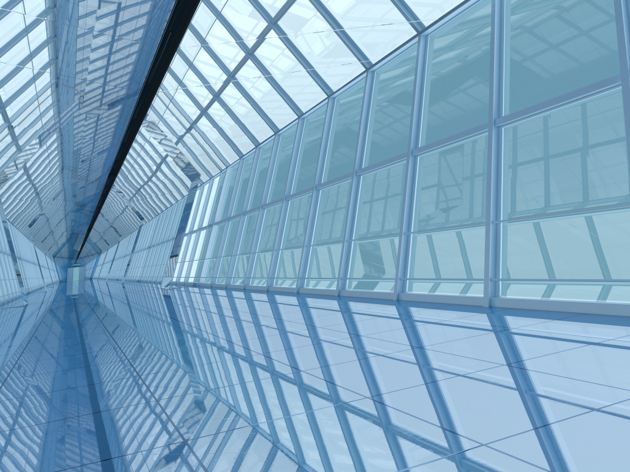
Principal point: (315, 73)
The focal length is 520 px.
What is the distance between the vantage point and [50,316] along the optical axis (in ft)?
38.3

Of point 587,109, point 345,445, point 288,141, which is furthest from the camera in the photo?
point 587,109

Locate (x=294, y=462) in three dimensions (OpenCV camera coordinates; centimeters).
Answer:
(-8, 158, 212)

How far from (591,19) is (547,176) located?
715 inches

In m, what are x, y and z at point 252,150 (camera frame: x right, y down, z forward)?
(-2.24, 2.77, 18.73)

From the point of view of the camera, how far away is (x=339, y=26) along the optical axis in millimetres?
8035

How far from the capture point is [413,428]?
7.76 feet

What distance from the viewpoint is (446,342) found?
13.9ft

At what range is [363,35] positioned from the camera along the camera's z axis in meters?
8.85

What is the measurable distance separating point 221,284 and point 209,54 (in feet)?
38.8

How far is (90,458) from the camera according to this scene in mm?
2402

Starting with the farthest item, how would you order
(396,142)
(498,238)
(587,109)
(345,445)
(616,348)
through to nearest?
(587,109)
(396,142)
(498,238)
(616,348)
(345,445)

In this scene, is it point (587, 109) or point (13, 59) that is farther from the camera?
point (587, 109)

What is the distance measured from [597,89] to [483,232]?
4158 centimetres

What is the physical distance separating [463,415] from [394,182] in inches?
1501

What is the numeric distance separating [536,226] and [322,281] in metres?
24.8

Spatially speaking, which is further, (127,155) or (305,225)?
(305,225)

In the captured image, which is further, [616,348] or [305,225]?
[305,225]

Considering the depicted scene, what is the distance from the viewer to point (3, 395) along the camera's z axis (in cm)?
393

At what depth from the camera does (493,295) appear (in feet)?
20.2

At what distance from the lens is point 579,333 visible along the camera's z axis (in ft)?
13.4

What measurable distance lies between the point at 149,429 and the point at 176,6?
14.5ft

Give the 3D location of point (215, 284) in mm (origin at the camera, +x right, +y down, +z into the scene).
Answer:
(-3366, 7134, 17645)
